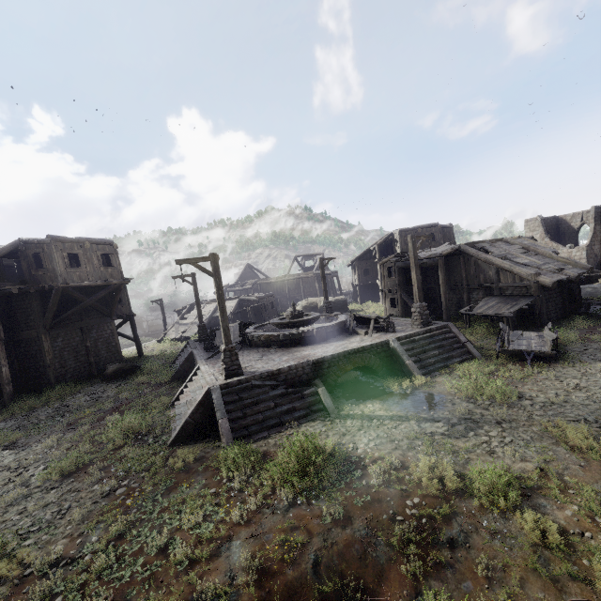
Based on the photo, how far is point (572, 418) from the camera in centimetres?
838

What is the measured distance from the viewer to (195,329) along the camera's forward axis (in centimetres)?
3200

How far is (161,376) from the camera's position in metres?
18.4

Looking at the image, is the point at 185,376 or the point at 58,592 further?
the point at 185,376

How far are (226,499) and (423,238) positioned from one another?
46.7 feet

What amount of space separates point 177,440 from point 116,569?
454 cm

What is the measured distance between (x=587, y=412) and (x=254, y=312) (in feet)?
96.3

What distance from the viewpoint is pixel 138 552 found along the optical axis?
6.00 meters

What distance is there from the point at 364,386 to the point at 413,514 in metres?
6.74

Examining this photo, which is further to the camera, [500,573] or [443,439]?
[443,439]

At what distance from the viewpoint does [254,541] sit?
5887mm

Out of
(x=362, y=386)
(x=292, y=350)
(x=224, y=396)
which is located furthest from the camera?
(x=292, y=350)

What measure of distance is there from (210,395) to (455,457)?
25.2 ft

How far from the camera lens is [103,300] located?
76.8 ft

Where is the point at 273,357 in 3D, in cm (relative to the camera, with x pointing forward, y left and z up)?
(1378, 123, -261)

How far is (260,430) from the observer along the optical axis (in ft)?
32.7

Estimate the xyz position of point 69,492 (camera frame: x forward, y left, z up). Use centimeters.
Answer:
(830, 639, -530)

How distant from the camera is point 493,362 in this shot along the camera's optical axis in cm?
1319

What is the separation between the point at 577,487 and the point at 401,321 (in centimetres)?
1227

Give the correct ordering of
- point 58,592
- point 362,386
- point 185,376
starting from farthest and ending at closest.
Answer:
point 185,376 → point 362,386 → point 58,592

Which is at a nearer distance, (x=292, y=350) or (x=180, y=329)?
(x=292, y=350)

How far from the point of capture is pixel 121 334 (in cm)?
2655

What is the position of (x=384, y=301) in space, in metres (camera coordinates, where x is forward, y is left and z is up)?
(28.39, -7.94, -0.13)
